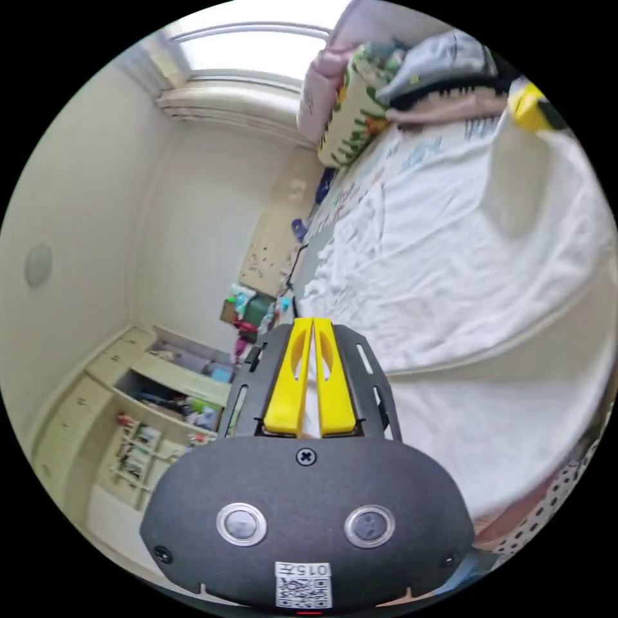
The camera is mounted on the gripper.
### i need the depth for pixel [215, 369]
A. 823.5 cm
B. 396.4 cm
B.

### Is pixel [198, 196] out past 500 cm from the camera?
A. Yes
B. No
B.

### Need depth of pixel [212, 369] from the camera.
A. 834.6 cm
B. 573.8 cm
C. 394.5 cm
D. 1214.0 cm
C.

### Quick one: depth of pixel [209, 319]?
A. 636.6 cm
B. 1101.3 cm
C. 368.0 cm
C.

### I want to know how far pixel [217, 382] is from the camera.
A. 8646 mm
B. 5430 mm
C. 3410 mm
C.

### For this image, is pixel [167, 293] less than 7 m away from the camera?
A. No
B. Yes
B.

